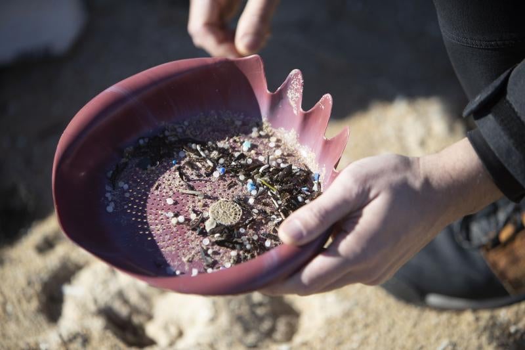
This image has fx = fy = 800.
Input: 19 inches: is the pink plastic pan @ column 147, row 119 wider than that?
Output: No
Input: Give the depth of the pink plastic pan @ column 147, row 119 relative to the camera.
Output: 23.9 inches
